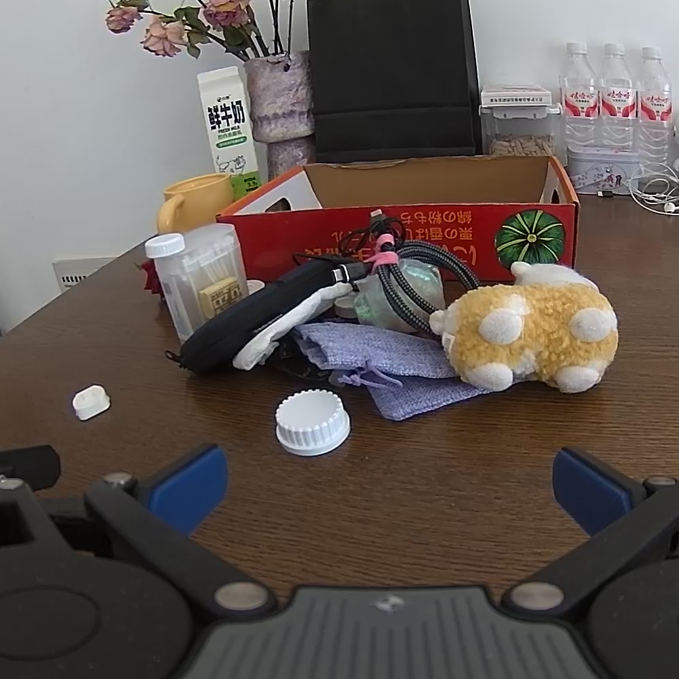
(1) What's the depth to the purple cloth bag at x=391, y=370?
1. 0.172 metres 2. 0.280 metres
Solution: 2
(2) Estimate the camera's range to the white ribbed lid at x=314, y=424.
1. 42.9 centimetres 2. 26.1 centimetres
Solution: 2
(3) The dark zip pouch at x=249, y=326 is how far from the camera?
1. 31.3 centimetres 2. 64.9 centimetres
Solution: 1
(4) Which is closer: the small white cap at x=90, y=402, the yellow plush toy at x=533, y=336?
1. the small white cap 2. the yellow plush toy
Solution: 2
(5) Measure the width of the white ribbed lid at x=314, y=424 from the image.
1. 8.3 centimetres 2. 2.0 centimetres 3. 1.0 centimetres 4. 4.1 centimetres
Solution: 4
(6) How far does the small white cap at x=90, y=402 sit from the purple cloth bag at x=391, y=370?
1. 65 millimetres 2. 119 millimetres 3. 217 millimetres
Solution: 3
